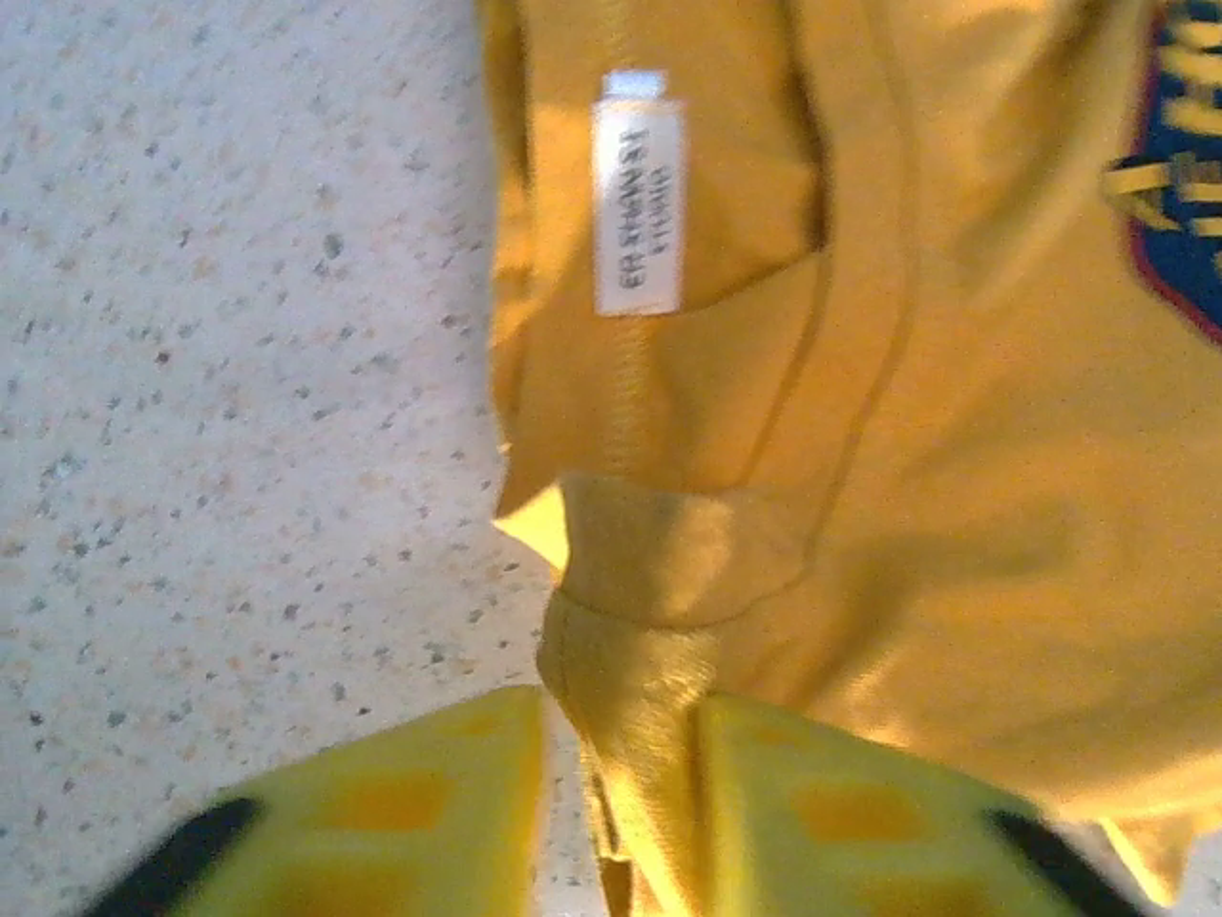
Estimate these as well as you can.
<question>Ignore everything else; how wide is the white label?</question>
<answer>Around 1.7 centimetres</answer>
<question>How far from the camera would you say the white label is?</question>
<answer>Around 14.0 centimetres</answer>
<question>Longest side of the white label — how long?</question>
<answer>Around 4.7 centimetres</answer>
